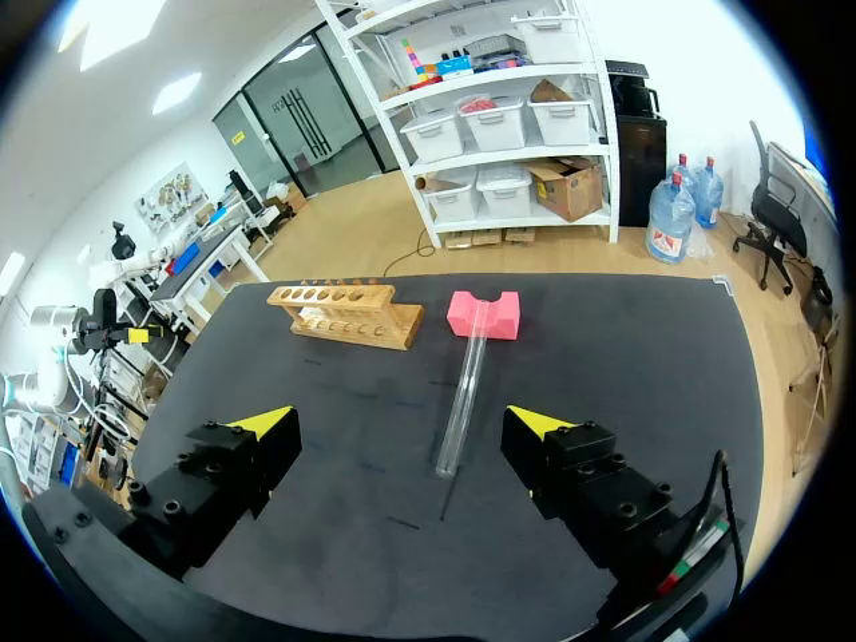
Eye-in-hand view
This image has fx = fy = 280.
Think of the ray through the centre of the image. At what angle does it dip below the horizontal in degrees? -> 46 deg
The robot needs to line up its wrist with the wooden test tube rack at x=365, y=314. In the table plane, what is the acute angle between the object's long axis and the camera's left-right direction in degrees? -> 19 deg
